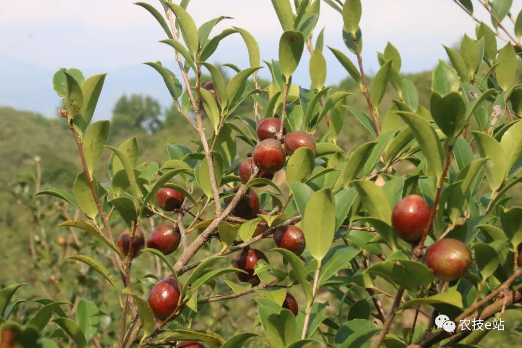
### Does the dark red fruit at (448, 258) have a width larger than 8 centimetres?
no

### What distance separates the green leaf at (320, 223) from the camera, in cm? Round it. Don't use digits.
fifty-eight centimetres

### how long the green leaf at (320, 223) in real life
Measure in cm. Round it. Don't use digits.
five centimetres

